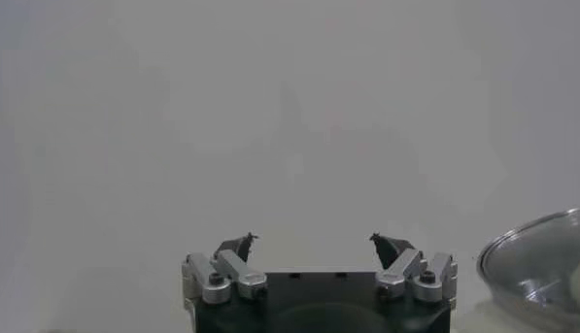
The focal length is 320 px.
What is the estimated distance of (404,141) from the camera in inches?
19.15

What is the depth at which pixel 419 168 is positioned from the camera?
489 mm

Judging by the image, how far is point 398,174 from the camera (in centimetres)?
49.0

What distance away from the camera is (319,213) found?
49.5 centimetres

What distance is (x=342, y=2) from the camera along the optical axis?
473mm

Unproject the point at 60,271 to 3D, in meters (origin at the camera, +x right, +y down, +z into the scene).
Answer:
(-0.363, 0.166, 0.507)

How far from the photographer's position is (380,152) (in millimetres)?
488

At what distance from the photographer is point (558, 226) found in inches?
14.32

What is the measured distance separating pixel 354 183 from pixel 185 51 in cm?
32.5

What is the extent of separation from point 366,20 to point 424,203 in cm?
29.2

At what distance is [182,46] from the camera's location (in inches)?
18.95

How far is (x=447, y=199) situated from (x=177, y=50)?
472 millimetres

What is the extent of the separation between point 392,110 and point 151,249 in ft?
1.411

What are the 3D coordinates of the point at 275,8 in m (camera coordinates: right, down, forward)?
(-0.022, -0.236, 0.476)

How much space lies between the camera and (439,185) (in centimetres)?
49.0

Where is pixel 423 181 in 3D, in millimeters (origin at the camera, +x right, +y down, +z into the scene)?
(206, 22, 490)

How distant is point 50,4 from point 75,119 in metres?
0.177

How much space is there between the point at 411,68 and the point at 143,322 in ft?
1.899
